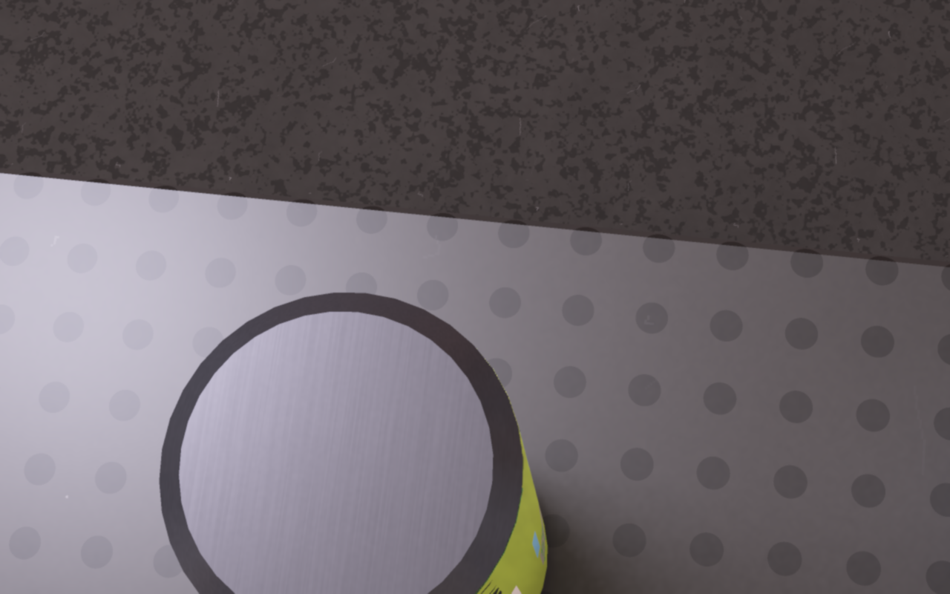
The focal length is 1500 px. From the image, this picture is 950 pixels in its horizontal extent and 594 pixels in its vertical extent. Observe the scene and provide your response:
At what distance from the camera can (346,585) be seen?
0.208 metres

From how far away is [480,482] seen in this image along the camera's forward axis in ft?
0.691

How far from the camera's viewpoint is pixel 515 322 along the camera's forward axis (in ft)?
1.164

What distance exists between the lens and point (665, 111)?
105.0cm

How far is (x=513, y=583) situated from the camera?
0.830 feet

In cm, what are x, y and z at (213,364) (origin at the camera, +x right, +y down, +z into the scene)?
(-3.8, 1.0, 22.0)

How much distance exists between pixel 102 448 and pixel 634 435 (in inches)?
4.91

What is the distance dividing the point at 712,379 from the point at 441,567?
0.502 feet

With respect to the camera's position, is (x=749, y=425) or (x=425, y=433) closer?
(x=425, y=433)

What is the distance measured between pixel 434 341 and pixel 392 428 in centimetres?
1.4

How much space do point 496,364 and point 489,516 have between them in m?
0.143

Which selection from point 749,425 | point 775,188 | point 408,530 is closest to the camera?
point 408,530

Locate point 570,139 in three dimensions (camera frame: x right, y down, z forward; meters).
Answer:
(0.067, -0.110, 1.050)

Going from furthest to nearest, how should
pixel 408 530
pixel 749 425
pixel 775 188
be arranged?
pixel 775 188
pixel 749 425
pixel 408 530

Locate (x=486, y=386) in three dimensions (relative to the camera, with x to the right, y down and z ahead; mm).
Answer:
(2, 13, 216)

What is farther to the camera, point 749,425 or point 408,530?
point 749,425

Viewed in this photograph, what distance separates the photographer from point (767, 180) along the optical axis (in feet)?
3.384

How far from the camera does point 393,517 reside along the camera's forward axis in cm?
21.0

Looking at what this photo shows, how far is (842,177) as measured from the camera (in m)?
1.028

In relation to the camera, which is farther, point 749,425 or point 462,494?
point 749,425

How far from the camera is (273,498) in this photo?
0.696 ft
